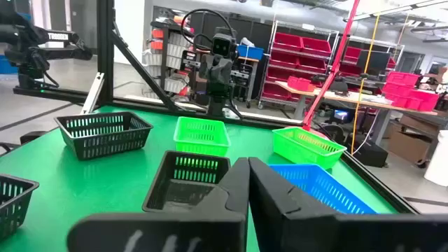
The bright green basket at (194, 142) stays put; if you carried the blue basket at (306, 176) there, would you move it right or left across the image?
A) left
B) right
A
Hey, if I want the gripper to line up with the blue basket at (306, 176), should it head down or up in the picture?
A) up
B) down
B
